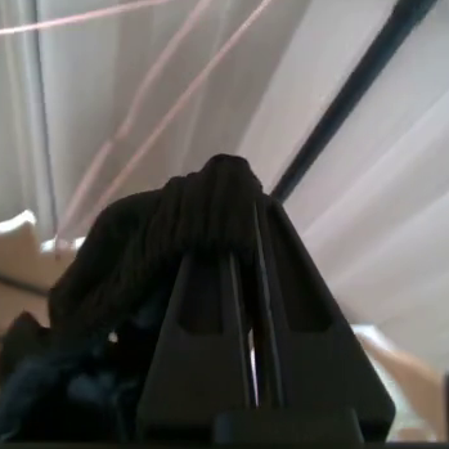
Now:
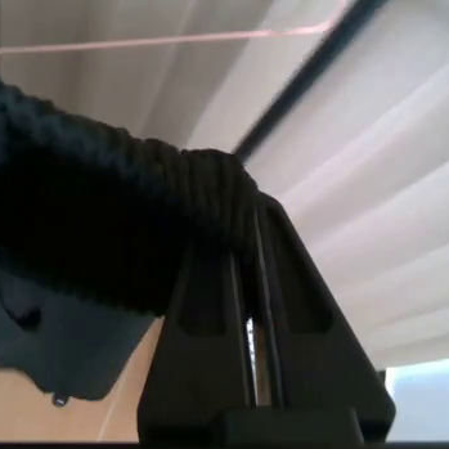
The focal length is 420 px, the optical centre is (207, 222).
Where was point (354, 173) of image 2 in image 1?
[397, 180]
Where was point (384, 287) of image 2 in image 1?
[446, 289]
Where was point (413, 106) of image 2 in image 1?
[447, 109]
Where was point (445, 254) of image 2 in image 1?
out of view
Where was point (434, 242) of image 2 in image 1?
out of view
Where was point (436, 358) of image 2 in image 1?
out of view
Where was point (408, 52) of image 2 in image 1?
[434, 60]
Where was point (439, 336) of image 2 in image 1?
out of view
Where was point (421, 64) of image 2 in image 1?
out of view
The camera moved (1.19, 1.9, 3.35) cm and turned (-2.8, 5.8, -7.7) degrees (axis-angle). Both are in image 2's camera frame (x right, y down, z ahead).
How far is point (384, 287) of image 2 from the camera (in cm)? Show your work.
In image 1: (446, 289)
Lens distortion: small
Without the rotation = (446, 289) rotated by (2.8, -5.8, 7.7) degrees = (382, 292)
Disparity in y = 292 - 287 = 5 px, too small to triangulate
Estimated depth ≈ 109.3 cm
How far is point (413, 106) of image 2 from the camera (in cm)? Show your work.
In image 1: (447, 109)
Lens distortion: small
Without the rotation = (447, 109) rotated by (2.8, -5.8, 7.7) degrees = (410, 123)
Disparity in y = 123 - 106 = 17 px
Pixels from centre = 123 - 222 = -99 px
Depth = (focal length · move down - pixels from centre · move ahead) / disparity = (420 · 1.9 - (-99) · 3.35) / 17 = (798 - (-331.65)) / 17 = 1129.65 / 17 = 66.5 cm
